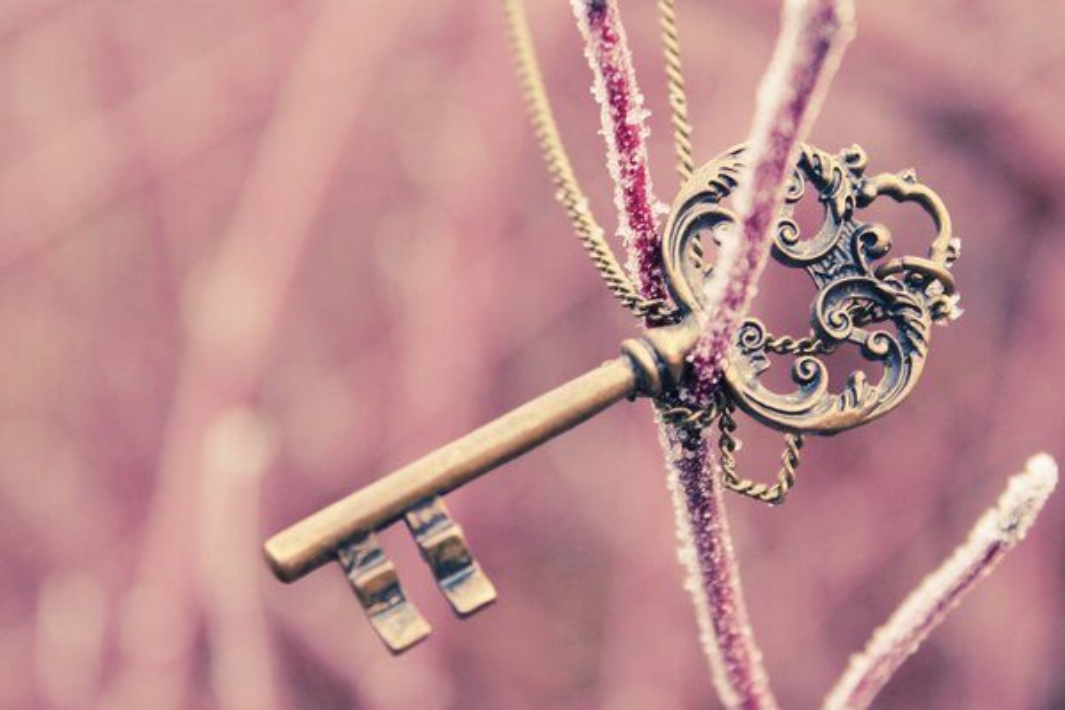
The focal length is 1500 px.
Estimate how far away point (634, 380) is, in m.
0.139
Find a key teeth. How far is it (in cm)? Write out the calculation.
Position in the image: (382, 593)
Edges: (350, 540), (412, 646)
Apparent size = sqrt((412 - 350)**2 + (646 - 540)**2) = 123 px
Real size ~ 1.2 cm
Depth = focal length * real size / apparent size = 1500 * 1.2 / 123 = 14.6 cm
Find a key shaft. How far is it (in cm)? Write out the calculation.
Position in the image: (481, 451)
Edges: (268, 561), (691, 338)
Apparent size = sqrt((691 - 268)**2 + (561 - 338)**2) = 478 px
Real size ~ 4.3 cm
Depth = focal length * real size / apparent size = 1500 * 4.3 / 478 = 13.5 cm
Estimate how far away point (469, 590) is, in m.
0.143
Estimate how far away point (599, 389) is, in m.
0.138
